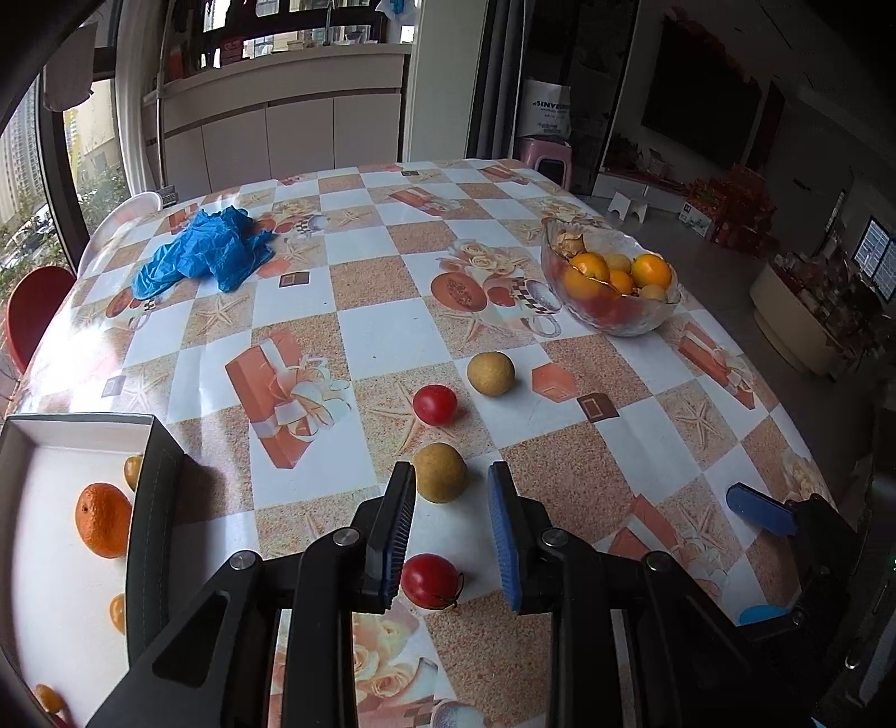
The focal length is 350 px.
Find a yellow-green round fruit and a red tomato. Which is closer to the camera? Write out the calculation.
Yellow-green round fruit: pixel (440, 466), depth ≈ 14.6 cm
Red tomato: pixel (434, 402), depth ≈ 17.3 cm
Compare the depths: 14.6 < 17.3
Answer: yellow-green round fruit
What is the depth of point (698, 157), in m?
1.981
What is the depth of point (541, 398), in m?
0.204
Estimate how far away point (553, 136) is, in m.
1.325
